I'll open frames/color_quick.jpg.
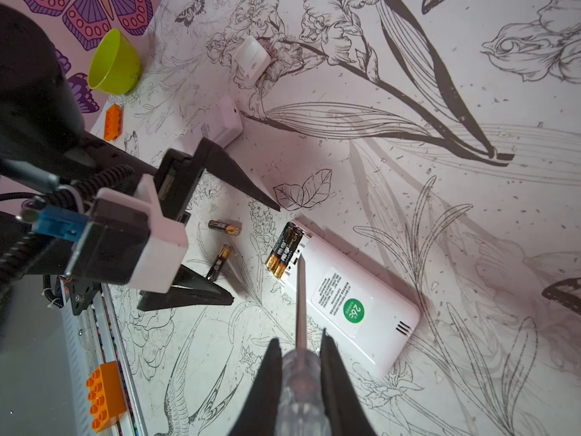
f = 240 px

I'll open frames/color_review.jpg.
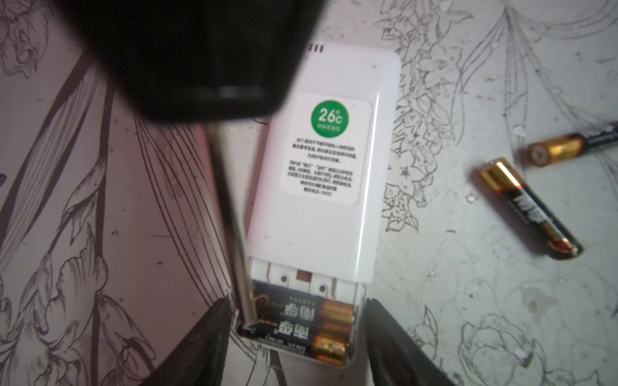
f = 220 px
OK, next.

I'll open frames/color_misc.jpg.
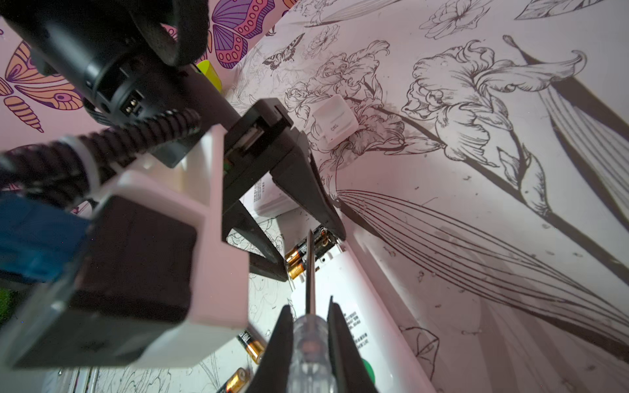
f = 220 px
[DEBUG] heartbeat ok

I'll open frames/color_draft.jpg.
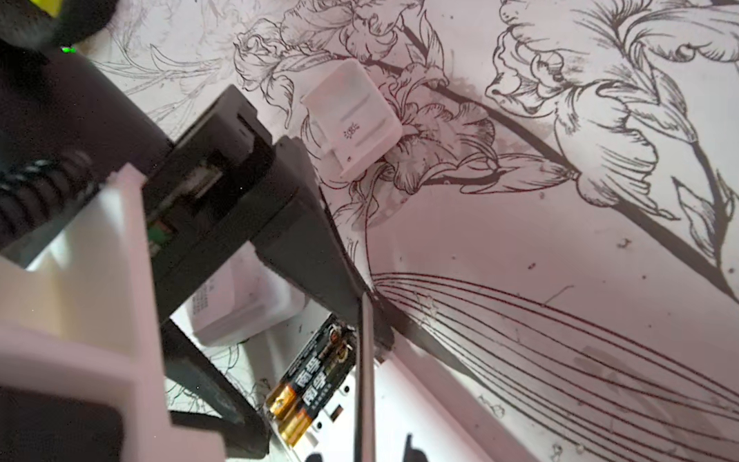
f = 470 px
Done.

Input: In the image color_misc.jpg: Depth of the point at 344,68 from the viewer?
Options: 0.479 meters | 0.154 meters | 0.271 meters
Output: 0.271 meters
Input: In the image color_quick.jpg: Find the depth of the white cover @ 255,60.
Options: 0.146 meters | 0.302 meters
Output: 0.302 meters
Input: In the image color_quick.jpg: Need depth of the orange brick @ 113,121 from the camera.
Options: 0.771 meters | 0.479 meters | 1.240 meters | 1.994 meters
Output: 0.479 meters
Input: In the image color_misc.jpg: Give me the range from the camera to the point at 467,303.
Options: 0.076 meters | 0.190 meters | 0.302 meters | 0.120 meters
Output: 0.120 meters
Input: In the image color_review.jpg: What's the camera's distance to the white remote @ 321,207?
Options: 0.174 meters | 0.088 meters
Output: 0.088 meters
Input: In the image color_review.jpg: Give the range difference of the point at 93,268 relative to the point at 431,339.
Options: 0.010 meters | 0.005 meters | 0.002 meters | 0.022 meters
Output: 0.022 meters
